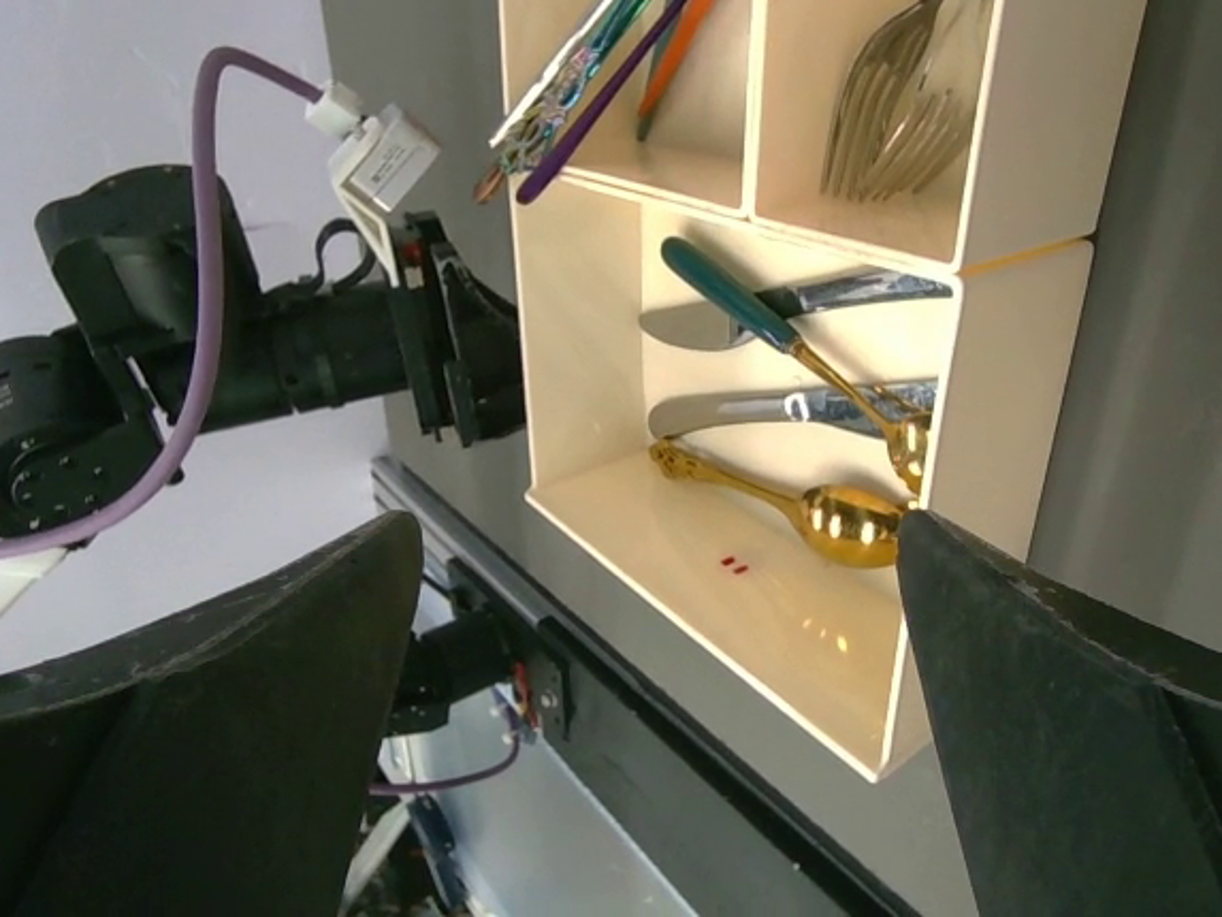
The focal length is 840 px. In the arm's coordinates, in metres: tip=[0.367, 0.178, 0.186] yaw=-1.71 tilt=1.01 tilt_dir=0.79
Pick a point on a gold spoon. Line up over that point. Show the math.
Gold spoon: at (845, 523)
Going straight down, the gripper lands at: (1106, 363)
Gap right in the picture ≈ -0.081 m
Gap up in the picture ≈ -0.082 m
Picture right, in the arm's axes = (cos(yaw), sin(yaw)) = (cos(-1.71), sin(-1.71)) = (-0.139, -0.990)
Picture up, in the arm's axes = (-sin(yaw), cos(yaw)) = (0.990, -0.139)
Move = gap right · picture right + gap up · picture up = -0.081 · (-0.139, -0.990) + (-0.082) · (0.990, -0.139) = (-0.070, 0.092) m
New position = tip + move = (0.367, 0.178) + (-0.070, 0.092) = (0.297, 0.270) m
Length of the move = √((-0.070)² + 0.092²) = 0.116 m
Lined up already (within 0.02 m)? 0.116 ≥ 0.02, so no
